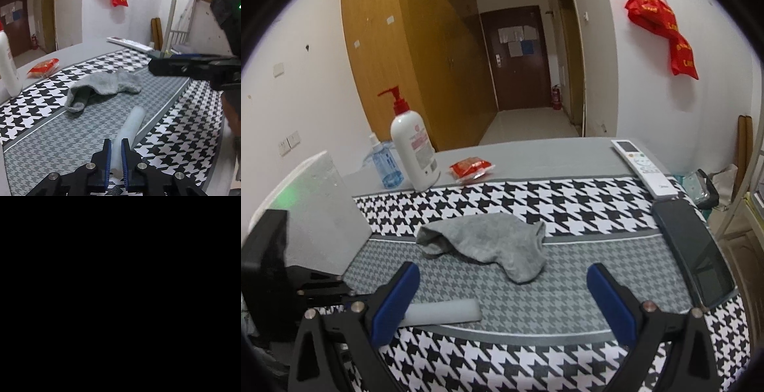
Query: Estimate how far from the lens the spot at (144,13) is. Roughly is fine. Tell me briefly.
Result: The spot at (144,13) lies at roughly 5 feet from the camera.
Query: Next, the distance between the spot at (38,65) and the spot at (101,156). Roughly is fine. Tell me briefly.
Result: The distance separating the spot at (38,65) and the spot at (101,156) is roughly 1 foot.
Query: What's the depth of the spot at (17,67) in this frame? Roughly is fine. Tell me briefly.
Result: The z-distance from the camera to the spot at (17,67) is 6 feet.
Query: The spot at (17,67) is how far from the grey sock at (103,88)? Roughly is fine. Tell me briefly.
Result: Straight-line distance, the grey sock at (103,88) to the spot at (17,67): 9 feet.
